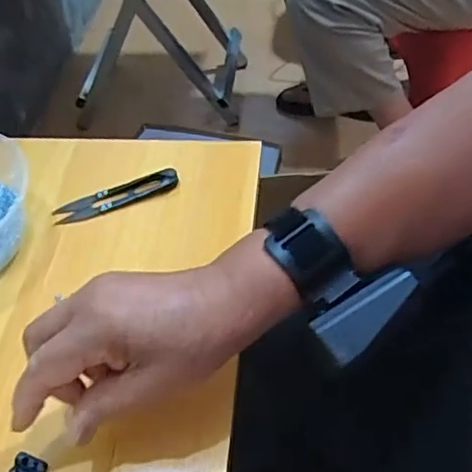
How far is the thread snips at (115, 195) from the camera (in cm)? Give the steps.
Endpoints: (54, 215), (176, 172)
Actual span ≈ 10.4 cm
Span in pixels = √((176 − 54)² + (215 − 172)²) = 129 px
Focal length ≈ 590 px
Depth = focal length × actual span ÷ span in pixels = 590 × 10.4 ÷ 129 = 47.6 cm
